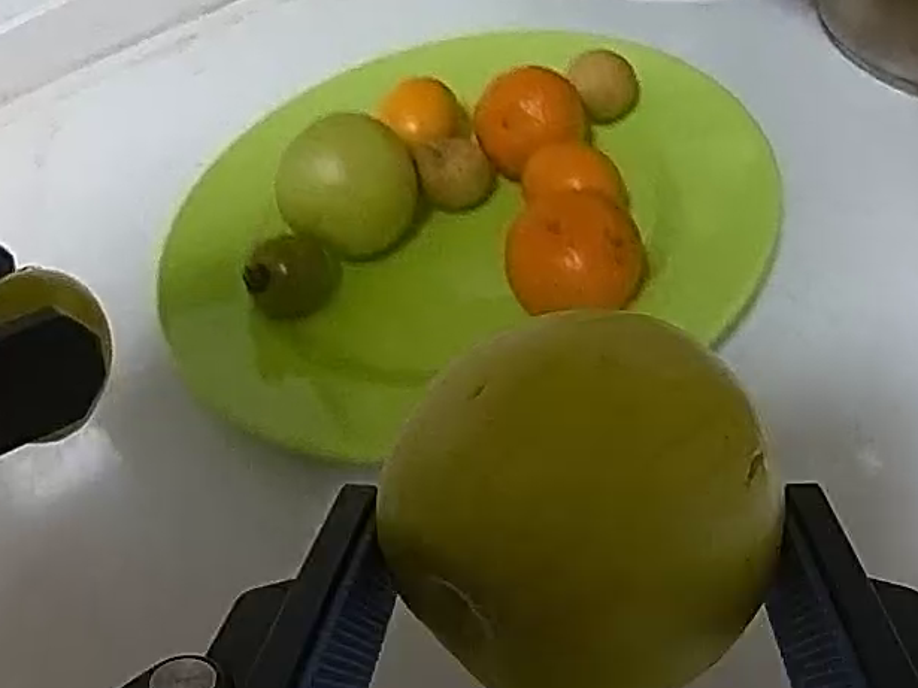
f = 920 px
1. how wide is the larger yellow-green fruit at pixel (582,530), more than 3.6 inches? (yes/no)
No.
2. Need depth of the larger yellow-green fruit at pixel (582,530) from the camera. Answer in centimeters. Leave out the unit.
9.1
